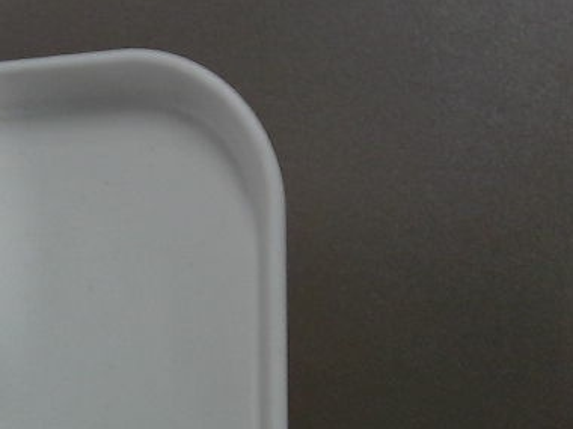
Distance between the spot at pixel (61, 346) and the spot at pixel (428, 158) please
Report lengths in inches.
~4.6 inches

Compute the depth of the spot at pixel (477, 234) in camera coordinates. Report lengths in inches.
~7.7 inches

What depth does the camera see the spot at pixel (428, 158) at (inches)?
~7.9 inches

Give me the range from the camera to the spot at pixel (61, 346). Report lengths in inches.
~7.6 inches

